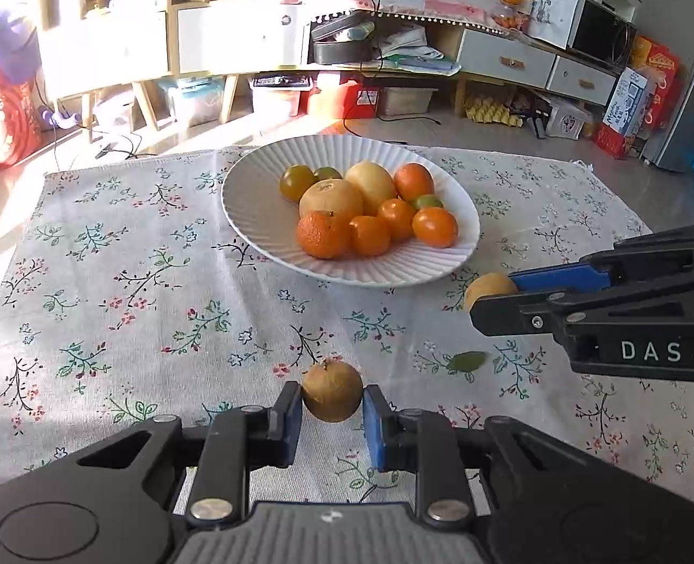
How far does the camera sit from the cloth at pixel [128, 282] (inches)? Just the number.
10.6
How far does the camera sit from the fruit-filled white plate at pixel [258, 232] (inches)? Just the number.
11.1
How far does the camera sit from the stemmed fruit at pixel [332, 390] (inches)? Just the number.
5.7
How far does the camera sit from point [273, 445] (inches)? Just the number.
3.9
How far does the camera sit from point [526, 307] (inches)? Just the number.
5.9
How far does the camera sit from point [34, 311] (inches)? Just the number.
9.2
